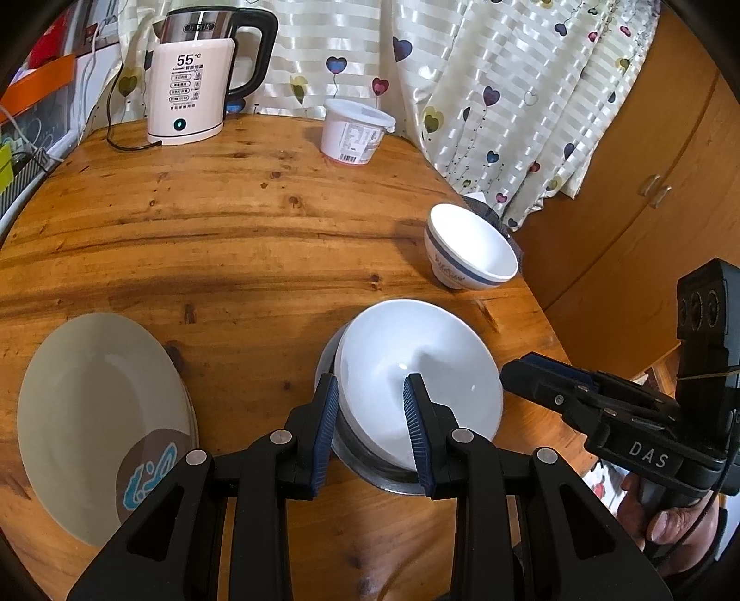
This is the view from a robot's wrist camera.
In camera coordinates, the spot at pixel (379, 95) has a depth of fifty-five centimetres.
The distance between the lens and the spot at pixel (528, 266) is ninety-seven centimetres.
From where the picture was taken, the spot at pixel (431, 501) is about seventeen centimetres away.
